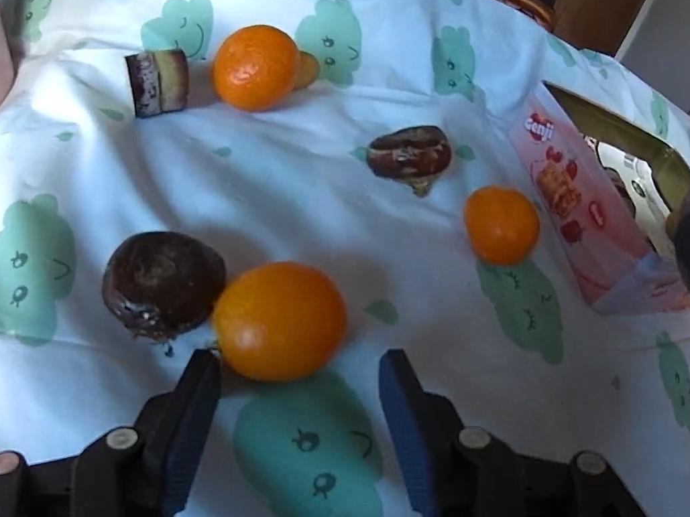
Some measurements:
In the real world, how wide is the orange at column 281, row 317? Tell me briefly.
Roughly 1.5 in.
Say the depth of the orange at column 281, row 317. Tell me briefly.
Roughly 4.3 in.
